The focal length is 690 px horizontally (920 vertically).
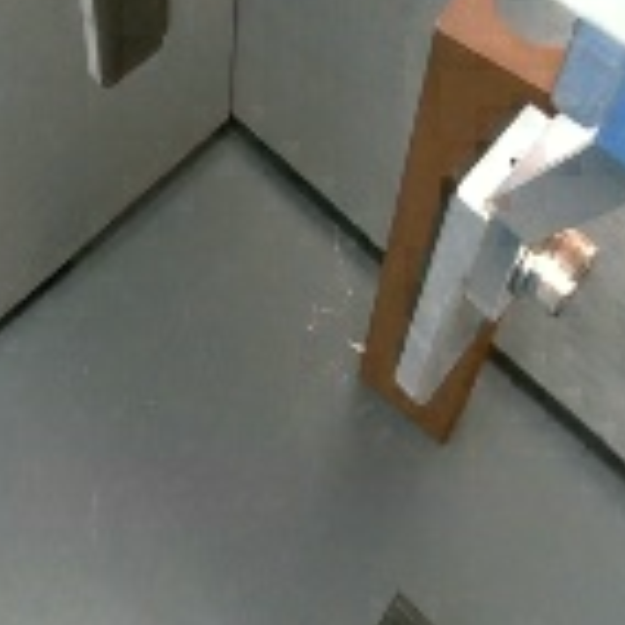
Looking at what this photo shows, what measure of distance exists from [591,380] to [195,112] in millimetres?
229

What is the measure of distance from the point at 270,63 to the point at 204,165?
5.7 centimetres

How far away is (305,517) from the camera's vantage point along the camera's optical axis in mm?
305

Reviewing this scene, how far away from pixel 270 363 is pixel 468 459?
0.321 ft

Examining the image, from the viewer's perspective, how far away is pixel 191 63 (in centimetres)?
38.8

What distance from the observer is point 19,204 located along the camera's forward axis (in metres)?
0.329

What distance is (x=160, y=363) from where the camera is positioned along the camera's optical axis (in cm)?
33.2

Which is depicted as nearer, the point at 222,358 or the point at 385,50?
the point at 222,358

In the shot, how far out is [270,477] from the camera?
0.311 metres

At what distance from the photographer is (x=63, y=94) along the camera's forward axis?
341 millimetres

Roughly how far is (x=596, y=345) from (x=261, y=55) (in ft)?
0.690

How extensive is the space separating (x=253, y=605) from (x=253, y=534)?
0.92 inches

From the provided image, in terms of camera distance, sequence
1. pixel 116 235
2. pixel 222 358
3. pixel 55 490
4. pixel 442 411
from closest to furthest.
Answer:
pixel 55 490, pixel 442 411, pixel 222 358, pixel 116 235

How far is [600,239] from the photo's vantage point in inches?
13.00

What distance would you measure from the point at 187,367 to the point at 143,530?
6.7 cm

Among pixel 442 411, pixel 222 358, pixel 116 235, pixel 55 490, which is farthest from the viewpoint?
pixel 116 235

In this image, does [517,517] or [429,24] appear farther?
[429,24]

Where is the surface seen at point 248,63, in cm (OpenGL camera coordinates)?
(-3.8, 10.9, -40.3)

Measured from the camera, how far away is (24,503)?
0.948ft

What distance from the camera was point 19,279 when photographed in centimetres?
33.0

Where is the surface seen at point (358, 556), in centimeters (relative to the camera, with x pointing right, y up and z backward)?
(1.9, -7.8, -29.9)

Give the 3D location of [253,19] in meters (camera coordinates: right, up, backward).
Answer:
(-0.035, 0.128, -0.402)

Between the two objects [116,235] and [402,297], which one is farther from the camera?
[116,235]
